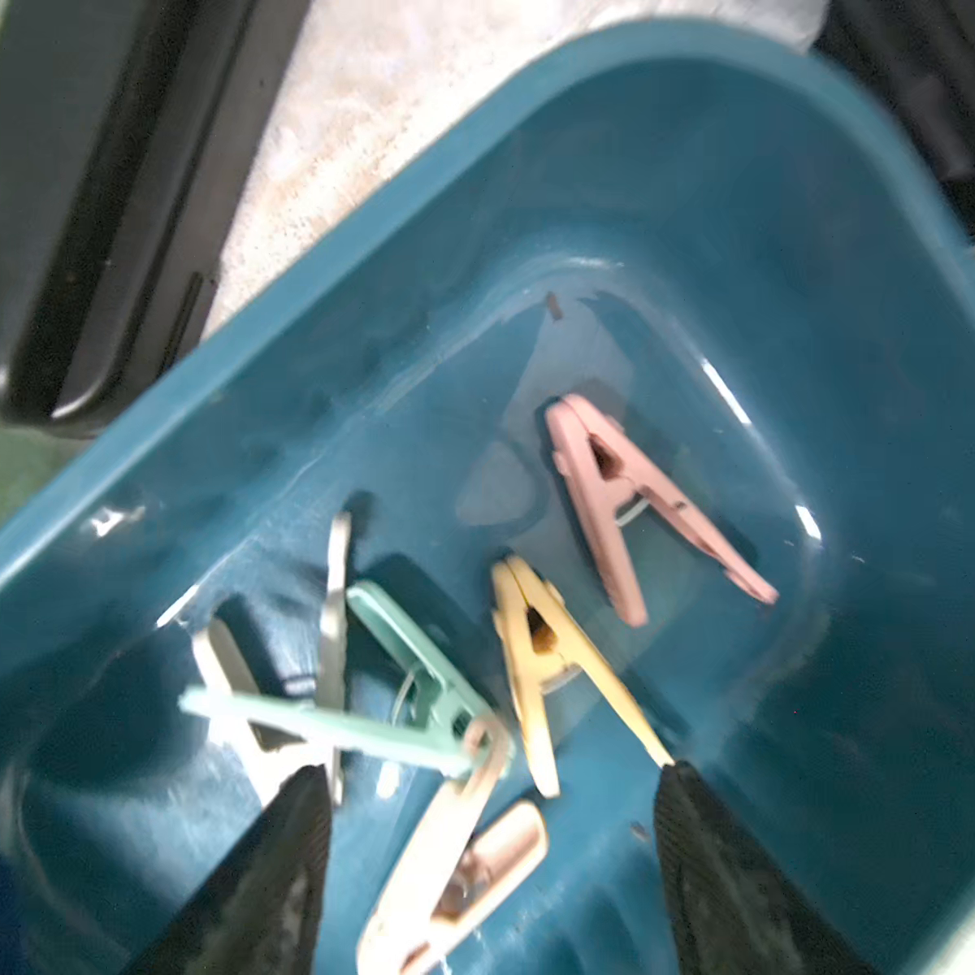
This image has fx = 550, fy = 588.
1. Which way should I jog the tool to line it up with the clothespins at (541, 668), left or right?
right
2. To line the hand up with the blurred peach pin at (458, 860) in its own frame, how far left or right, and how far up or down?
left: 0.8 centimetres, down: 6.7 centimetres
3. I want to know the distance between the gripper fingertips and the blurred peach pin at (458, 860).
7.3 centimetres
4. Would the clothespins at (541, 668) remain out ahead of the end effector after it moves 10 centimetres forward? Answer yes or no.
no
